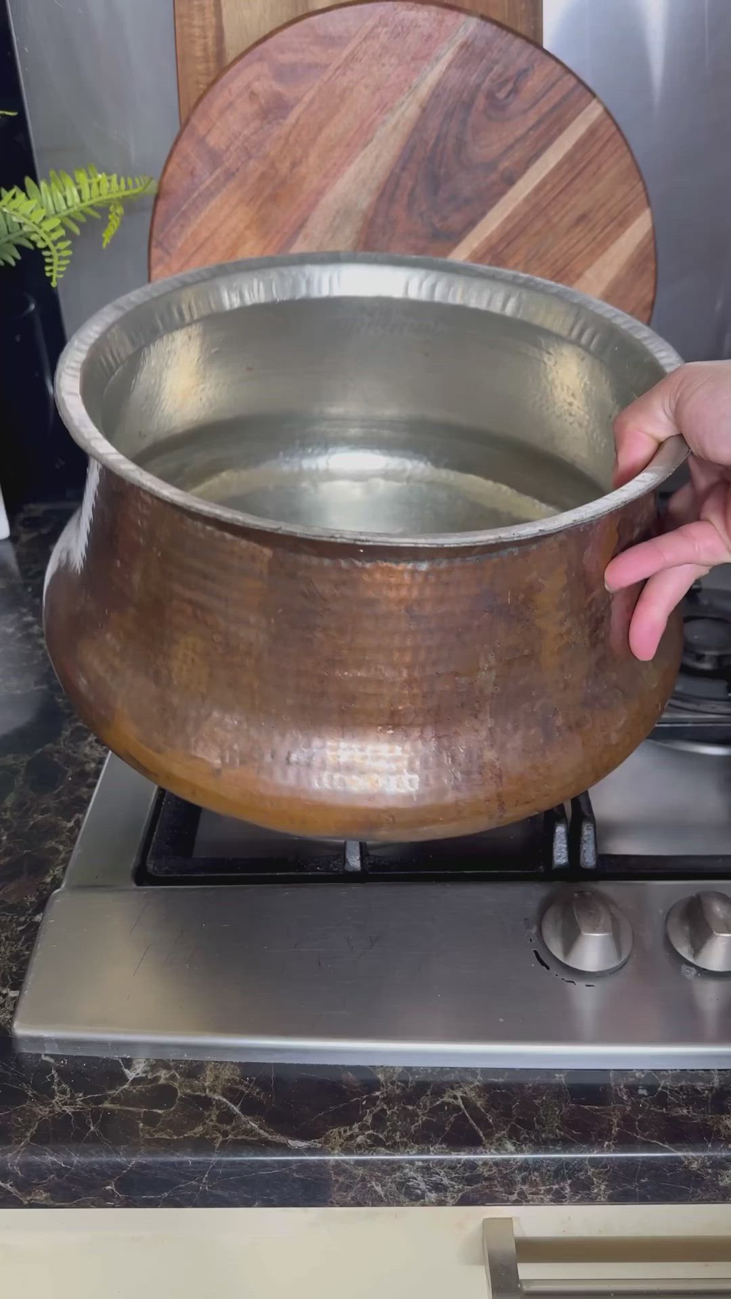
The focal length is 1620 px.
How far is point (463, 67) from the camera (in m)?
1.012
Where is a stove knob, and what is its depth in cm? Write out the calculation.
Location: (587, 931)
Edges: (549, 907), (626, 959)
Apparent span = √((626 − 549)² + (959 − 907)²) = 93 px
Real span ≈ 4.4 cm
Distance = focal length × real span ÷ apparent span = 1620 × 4.4 ÷ 93 = 76.6 cm
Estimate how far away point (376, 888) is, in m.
0.803
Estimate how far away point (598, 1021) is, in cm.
74.4
